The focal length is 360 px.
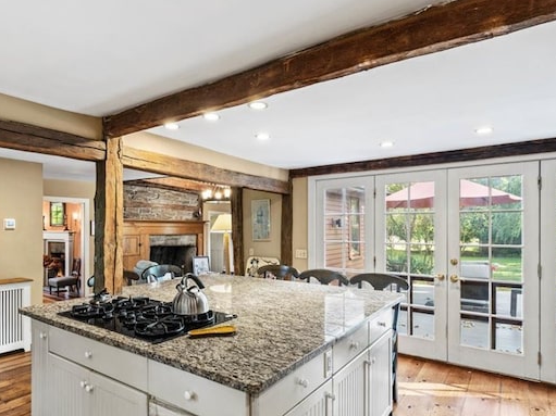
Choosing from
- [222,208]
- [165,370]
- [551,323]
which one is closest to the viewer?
[165,370]

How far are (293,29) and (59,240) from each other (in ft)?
24.9

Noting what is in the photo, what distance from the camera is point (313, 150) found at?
389cm

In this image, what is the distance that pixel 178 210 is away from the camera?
24.1ft

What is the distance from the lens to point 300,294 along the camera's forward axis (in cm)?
276

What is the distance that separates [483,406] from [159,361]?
2809 millimetres

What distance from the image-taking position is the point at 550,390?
336 cm

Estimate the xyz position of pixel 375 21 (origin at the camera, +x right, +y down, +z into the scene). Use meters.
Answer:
(0.40, -0.77, 1.58)

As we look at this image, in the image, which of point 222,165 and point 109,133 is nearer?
point 109,133

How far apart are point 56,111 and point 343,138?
2.34 m

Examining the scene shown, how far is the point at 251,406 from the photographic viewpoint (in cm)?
122

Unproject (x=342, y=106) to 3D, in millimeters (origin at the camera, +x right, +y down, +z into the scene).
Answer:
(431, -687, 2565)

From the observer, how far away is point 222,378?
1251 millimetres

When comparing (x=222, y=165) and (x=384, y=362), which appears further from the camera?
(x=222, y=165)

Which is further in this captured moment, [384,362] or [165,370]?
[384,362]

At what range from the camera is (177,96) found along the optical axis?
2.28 metres

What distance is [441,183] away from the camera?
4.03 m

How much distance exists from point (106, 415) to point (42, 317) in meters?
0.72

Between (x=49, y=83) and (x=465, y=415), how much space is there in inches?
146

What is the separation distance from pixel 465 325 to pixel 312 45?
340cm

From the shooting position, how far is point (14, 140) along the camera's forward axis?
87.8 inches

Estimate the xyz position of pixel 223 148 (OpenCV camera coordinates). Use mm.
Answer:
(-574, -617, 3782)

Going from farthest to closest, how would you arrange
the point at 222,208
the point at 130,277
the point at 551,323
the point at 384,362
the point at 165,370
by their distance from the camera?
the point at 222,208 > the point at 130,277 > the point at 551,323 > the point at 384,362 > the point at 165,370
